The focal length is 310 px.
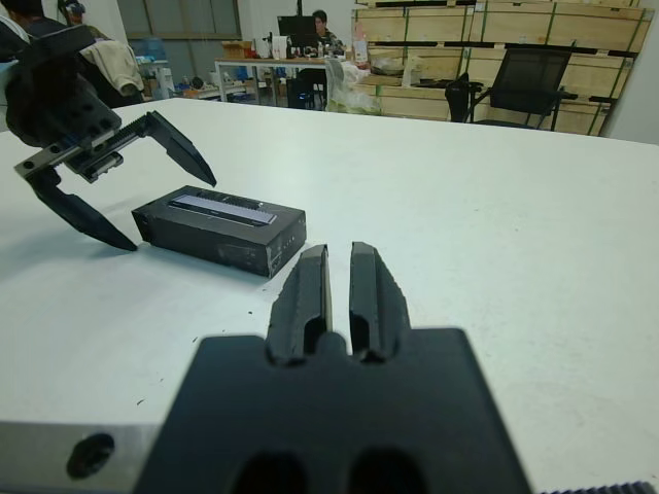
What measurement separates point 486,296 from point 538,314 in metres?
0.028

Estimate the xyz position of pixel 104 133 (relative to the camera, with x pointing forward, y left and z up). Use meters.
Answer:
(0.222, 0.174, 0.096)

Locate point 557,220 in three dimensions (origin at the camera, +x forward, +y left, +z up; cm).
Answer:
(26.9, -19.2, 3.8)

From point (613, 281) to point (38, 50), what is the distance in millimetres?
400

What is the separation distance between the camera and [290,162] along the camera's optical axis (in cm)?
40.4

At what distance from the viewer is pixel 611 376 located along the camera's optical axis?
5.54 inches

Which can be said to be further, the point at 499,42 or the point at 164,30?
the point at 164,30

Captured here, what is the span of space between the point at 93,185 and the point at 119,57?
192.5 centimetres

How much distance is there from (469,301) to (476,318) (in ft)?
0.048

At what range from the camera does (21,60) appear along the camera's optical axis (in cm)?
18.1

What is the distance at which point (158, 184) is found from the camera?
13.15 inches

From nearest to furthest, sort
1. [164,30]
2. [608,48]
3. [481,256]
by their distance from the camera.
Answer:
1. [481,256]
2. [608,48]
3. [164,30]

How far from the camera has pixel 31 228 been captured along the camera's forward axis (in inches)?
9.93

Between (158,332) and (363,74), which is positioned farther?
(363,74)

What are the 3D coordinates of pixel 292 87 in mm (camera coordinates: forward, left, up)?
(3595, 558, 2075)

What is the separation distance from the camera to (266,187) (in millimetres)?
331

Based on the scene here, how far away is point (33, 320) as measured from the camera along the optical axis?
0.543ft

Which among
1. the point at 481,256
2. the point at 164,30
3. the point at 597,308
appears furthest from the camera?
the point at 164,30

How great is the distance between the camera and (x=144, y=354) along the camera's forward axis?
149 millimetres

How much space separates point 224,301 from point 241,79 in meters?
4.480

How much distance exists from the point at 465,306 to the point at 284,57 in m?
3.767

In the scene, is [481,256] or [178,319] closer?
[178,319]

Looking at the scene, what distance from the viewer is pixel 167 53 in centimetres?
370.0
